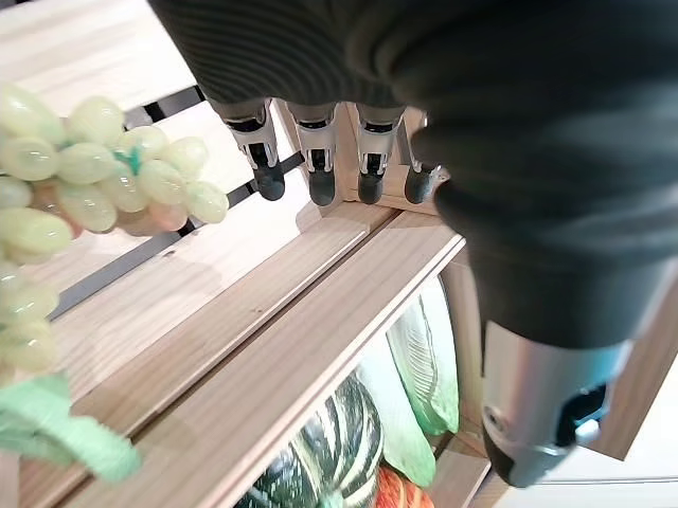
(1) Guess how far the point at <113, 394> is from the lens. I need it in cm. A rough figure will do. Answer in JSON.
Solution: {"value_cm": 20}
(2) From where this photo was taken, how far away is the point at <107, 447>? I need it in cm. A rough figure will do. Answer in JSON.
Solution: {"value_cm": 15}
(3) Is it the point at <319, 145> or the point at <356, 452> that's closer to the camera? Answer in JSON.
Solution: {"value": "point at <319, 145>"}
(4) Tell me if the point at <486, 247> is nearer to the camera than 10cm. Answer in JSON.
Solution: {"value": true}
